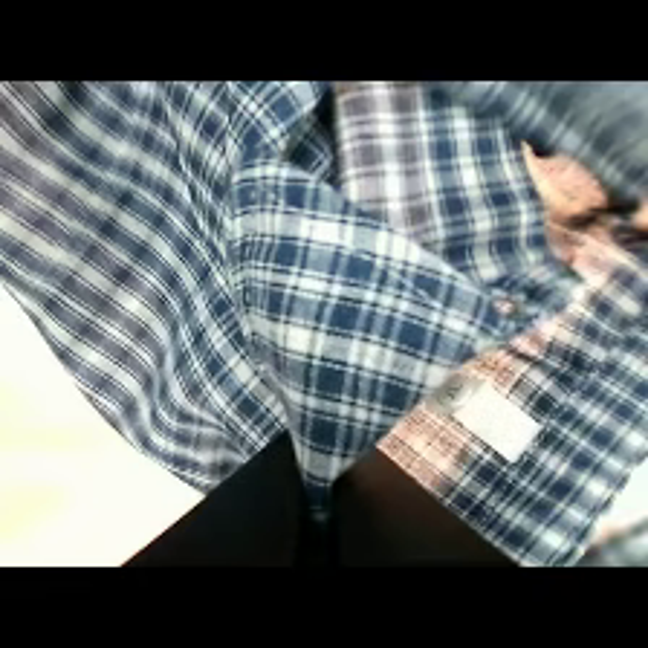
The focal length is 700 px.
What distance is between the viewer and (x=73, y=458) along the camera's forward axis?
0.906 ft

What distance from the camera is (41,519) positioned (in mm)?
285

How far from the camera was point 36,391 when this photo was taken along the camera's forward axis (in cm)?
26.8

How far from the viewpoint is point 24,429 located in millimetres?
273

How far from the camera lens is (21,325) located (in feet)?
0.85

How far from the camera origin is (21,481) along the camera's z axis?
28.1cm

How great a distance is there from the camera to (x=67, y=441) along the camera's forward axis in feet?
0.90

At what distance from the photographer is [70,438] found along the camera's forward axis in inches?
10.77
